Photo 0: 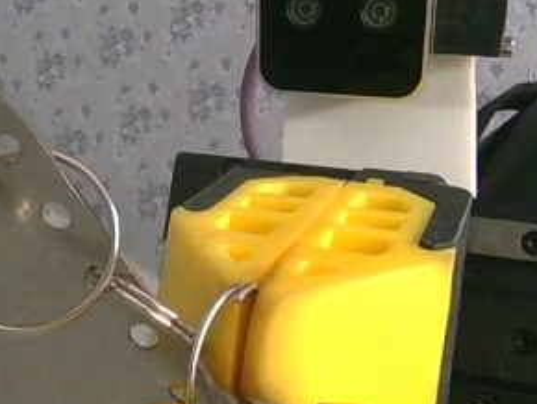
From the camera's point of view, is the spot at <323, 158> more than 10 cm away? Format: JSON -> {"answer": true}
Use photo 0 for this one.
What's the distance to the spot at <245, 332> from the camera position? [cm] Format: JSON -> {"answer_cm": 10.1}
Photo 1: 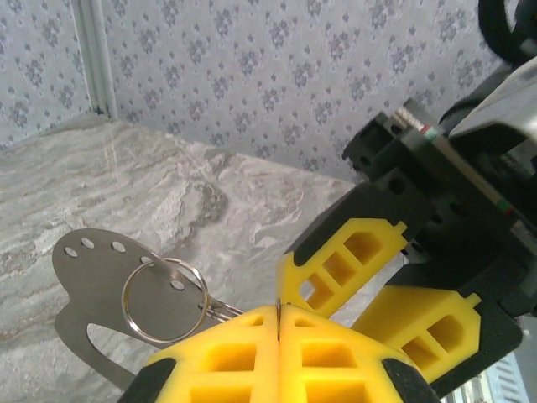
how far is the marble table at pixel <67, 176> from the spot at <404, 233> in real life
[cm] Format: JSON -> {"answer_cm": 58.6}
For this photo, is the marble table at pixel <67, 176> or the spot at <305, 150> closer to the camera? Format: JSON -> {"answer": "marble table at pixel <67, 176>"}
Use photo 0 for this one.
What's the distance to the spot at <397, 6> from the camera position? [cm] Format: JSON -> {"answer_cm": 17.1}
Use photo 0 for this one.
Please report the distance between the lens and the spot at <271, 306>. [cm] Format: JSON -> {"answer_cm": 9.9}
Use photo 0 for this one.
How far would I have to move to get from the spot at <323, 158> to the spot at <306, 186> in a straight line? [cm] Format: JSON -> {"answer_cm": 4.2}
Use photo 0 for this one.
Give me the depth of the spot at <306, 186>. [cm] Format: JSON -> {"answer_cm": 15.1}
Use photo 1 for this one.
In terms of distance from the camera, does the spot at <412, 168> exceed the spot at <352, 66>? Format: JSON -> {"answer": false}
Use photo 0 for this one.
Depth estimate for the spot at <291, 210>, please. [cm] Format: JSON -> {"answer_cm": 14.0}
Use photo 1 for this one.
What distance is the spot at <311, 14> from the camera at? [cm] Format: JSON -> {"answer_cm": 59.1}
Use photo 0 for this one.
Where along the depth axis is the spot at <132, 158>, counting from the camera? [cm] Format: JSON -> {"answer_cm": 80.4}
